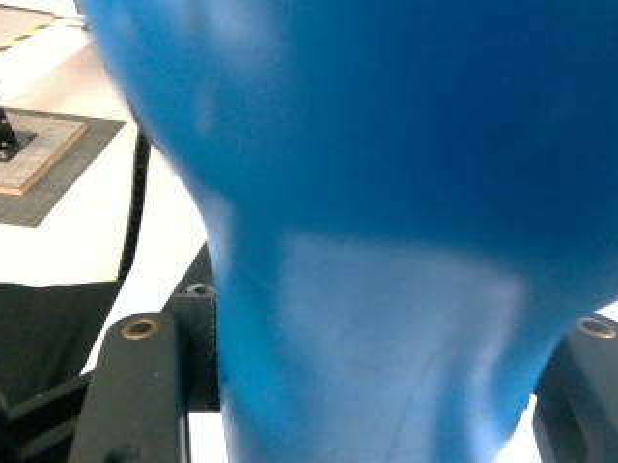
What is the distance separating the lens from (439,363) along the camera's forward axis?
0.06m

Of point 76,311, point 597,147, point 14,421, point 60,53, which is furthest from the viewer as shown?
point 60,53

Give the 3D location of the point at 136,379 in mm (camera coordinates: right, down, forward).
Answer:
(-26, 22, 62)

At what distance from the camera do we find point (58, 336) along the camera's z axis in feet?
1.01

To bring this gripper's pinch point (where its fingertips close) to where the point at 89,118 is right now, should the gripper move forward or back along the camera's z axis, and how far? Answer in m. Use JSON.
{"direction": "forward", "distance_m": 1.600}

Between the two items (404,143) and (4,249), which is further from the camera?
(4,249)

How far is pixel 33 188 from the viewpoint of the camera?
4.472 ft

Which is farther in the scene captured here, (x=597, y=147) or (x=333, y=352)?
(x=333, y=352)

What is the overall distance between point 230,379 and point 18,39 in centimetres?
296.9

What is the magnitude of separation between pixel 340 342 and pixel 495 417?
3.4 cm

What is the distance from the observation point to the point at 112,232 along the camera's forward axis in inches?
48.22

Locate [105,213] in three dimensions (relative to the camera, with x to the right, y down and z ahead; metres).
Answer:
(-0.633, -0.057, 1.293)

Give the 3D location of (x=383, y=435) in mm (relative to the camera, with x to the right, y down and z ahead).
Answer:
(13, 35, 72)

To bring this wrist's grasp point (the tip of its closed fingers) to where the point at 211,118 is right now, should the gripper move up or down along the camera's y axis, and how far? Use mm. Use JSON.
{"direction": "up", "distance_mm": 18}

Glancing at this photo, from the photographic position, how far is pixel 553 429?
71 millimetres

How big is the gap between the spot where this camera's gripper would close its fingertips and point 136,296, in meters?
0.14

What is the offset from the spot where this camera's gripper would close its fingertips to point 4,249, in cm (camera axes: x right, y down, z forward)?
(-85.3, 4.5, 103.6)

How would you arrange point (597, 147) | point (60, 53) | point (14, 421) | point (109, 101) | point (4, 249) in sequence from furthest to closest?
point (60, 53) > point (109, 101) > point (4, 249) > point (14, 421) > point (597, 147)

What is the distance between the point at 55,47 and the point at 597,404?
9.289 feet

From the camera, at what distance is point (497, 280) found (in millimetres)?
53

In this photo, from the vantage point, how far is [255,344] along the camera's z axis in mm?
67

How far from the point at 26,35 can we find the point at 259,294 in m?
3.04

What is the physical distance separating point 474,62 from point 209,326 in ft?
0.22

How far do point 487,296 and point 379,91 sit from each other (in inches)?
1.21

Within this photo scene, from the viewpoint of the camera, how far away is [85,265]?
112.4 cm

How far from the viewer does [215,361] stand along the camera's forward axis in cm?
8.0
